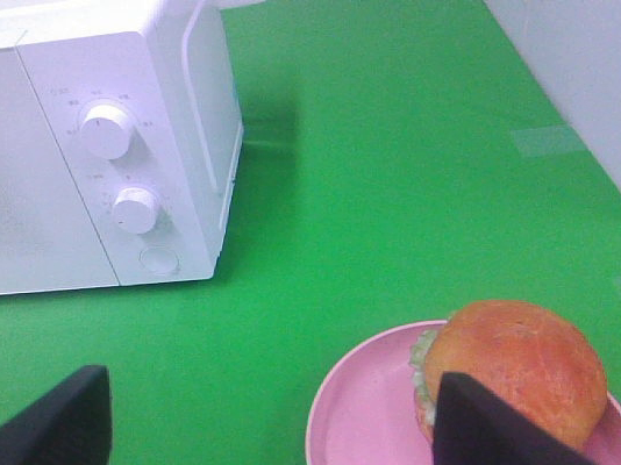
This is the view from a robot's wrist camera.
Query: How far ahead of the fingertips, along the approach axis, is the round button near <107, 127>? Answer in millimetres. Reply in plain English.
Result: The approach-axis offset between the TCP and the round button near <107, 127> is 333 millimetres.
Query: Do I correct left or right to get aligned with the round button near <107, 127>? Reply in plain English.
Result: The round button near <107, 127> lies to the gripper's left.
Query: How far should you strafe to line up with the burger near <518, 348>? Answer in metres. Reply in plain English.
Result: The TCP must translate sideways to align with the burger near <518, 348>, by 0.140 metres to the right.
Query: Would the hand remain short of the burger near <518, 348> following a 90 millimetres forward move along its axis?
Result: yes
